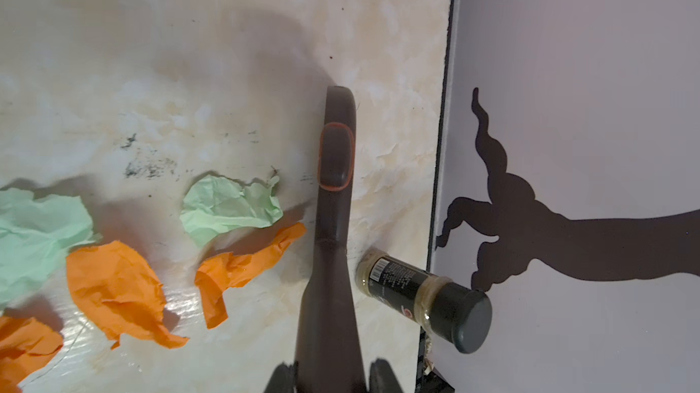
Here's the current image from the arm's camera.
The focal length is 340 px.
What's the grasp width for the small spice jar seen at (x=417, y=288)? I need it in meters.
Somewhere near 0.036 meters.
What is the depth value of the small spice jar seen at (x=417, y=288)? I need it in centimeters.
It's 25.4 centimeters away.
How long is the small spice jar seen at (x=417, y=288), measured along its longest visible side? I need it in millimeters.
Estimated 110 millimeters.
